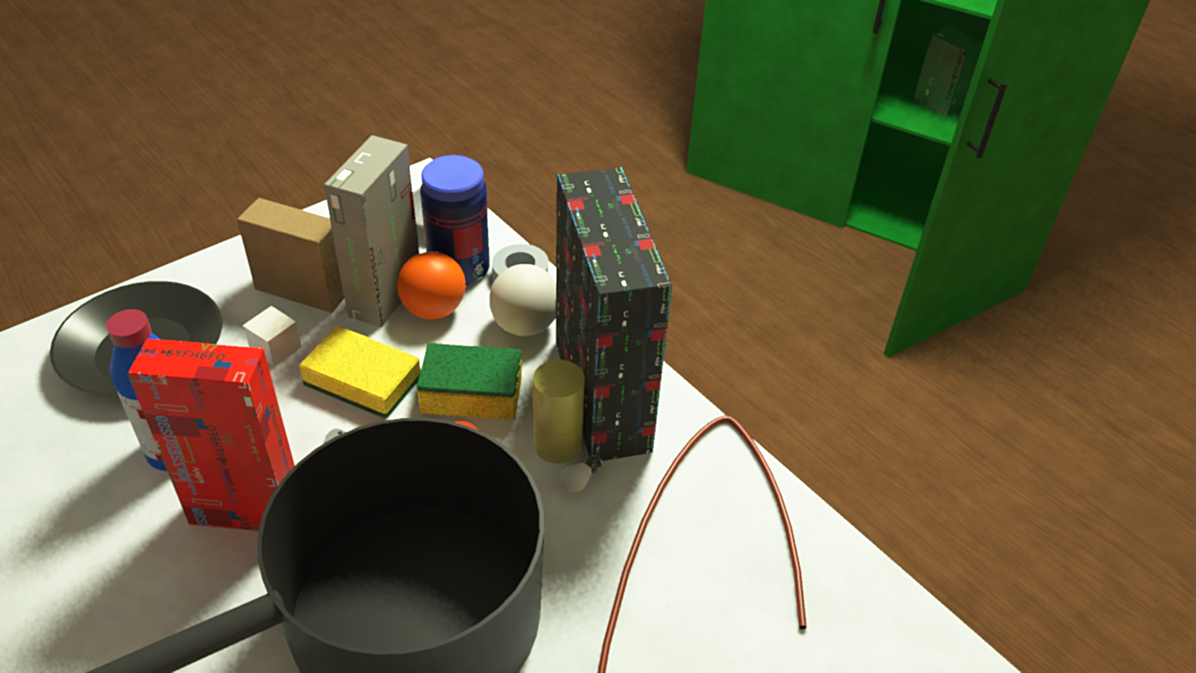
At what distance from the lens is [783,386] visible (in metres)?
2.181

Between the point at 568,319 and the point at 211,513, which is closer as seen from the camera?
the point at 211,513

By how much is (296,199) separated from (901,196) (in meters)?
1.494

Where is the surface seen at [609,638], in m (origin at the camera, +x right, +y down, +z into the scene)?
(0.009, 0.232, 0.809)

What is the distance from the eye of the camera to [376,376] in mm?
965

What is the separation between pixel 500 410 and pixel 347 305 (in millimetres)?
206

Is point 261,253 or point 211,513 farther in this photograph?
point 261,253

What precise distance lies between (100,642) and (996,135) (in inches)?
66.03

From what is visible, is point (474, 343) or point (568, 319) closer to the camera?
point (568, 319)

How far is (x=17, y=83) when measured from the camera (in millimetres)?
2883

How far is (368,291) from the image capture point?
1.017m

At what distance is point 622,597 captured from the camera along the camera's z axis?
32.95 inches

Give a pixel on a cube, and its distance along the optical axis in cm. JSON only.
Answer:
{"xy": [273, 335], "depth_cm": 98.8}

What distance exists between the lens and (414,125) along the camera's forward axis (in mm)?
2806

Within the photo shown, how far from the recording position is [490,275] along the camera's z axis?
1.110 metres

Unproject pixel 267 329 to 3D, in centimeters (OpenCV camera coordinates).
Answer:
(-31.1, -0.7, 99.3)

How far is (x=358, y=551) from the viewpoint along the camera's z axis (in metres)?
0.859

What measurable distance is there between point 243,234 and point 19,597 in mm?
381
